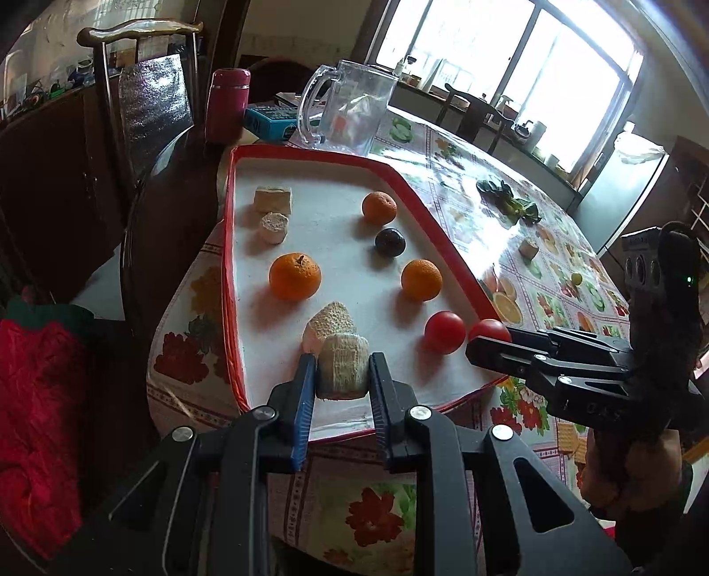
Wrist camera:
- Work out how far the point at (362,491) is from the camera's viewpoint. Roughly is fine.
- 13 cm
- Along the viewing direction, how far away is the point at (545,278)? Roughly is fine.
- 36 cm
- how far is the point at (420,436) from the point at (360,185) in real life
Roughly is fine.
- 31 cm
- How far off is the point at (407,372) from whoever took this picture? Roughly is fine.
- 18 cm
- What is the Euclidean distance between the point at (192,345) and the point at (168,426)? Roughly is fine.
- 6 cm
